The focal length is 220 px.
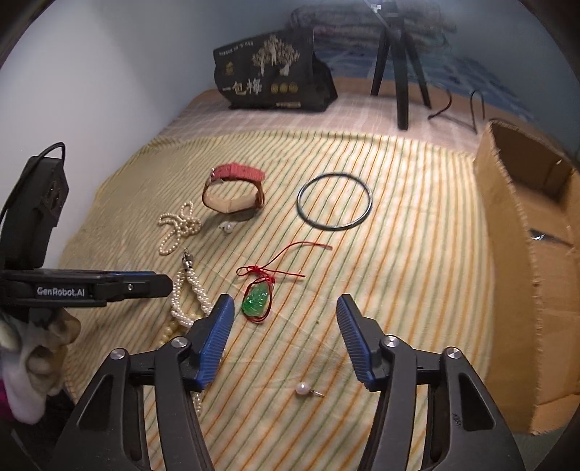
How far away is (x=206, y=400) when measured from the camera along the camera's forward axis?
0.419 ft

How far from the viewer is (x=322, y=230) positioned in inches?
7.24

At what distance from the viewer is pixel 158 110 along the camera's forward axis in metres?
0.440

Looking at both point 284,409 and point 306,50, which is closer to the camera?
point 284,409

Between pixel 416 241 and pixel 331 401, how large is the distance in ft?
0.436

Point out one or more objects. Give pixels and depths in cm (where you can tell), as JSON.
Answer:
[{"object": "black printed bag", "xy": [272, 73], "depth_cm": 29.2}, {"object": "tripod", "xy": [398, 73], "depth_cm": 20.9}, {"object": "open cardboard box", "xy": [525, 272]}, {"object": "thin dark bangle", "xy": [334, 201]}, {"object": "loose pearl stud", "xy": [302, 390], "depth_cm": 11.7}]

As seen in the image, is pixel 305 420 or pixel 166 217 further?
pixel 166 217

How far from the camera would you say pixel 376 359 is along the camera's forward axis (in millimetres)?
68

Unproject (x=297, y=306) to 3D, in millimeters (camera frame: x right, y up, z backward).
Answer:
(9, -46, -154)

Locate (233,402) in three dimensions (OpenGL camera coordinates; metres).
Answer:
(-0.037, -0.114, -0.124)

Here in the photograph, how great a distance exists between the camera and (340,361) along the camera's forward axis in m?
0.125

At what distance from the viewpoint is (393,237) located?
16.3cm

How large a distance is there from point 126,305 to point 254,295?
158mm

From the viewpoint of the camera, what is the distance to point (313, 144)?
25.4cm

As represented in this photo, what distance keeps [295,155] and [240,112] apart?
0.716ft

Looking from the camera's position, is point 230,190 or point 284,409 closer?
point 284,409

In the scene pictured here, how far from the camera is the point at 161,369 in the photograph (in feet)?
0.187

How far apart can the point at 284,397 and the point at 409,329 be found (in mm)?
94
